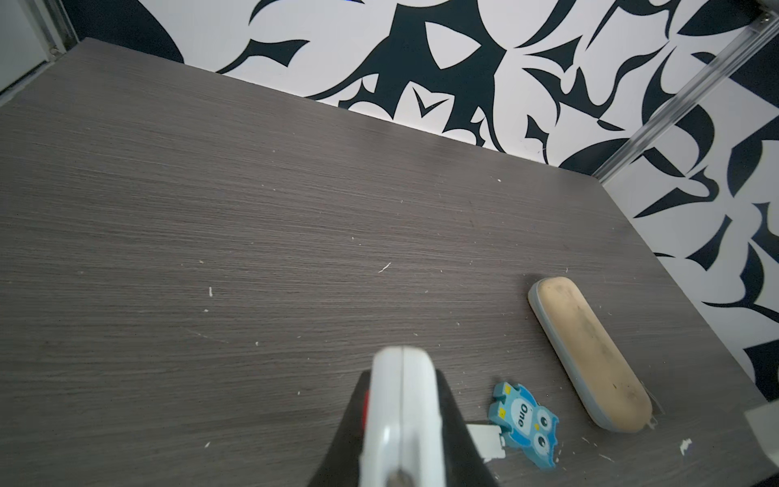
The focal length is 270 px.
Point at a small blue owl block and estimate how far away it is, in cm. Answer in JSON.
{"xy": [526, 421], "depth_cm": 28.2}
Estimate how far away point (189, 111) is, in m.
0.39
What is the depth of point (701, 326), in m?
0.53
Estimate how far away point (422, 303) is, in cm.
34.2
